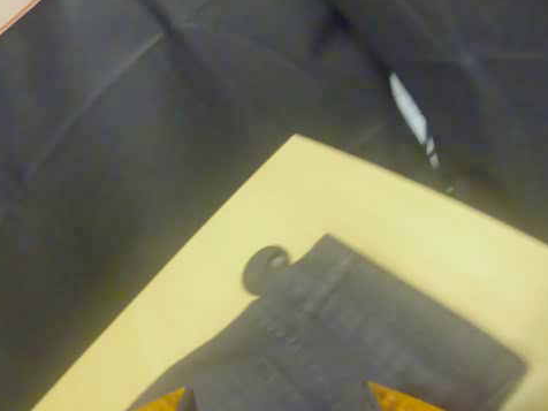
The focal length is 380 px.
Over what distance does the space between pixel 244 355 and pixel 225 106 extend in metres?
0.523

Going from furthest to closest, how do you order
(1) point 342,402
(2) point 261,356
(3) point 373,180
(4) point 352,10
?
(4) point 352,10 > (3) point 373,180 > (2) point 261,356 > (1) point 342,402

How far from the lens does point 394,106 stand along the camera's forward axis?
2.377ft

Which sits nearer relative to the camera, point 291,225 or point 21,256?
point 291,225

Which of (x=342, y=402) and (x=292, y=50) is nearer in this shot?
(x=342, y=402)

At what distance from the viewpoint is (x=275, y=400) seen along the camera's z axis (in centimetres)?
22.6

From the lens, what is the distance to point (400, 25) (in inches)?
19.36

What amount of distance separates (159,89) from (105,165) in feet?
0.574

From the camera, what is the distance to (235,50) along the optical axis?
24.70 inches

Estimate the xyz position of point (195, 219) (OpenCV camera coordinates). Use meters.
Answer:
(-0.152, 0.027, 0.726)

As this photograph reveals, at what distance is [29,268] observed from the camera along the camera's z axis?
0.578m

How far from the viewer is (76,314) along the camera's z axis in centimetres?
64.9

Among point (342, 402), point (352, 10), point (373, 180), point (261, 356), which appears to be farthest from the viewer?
point (352, 10)

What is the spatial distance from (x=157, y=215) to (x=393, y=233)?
496 mm

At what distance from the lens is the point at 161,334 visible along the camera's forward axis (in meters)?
0.410

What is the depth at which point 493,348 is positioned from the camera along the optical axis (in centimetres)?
17.2

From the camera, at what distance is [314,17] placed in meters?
0.627

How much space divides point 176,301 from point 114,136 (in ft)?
1.156

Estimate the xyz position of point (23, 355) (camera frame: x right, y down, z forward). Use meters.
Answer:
(-0.545, 0.344, 0.628)

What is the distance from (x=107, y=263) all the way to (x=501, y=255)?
63.9cm

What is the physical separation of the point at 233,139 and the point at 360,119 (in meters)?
0.261

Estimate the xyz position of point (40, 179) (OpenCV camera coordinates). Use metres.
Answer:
(-0.392, -0.067, 0.561)
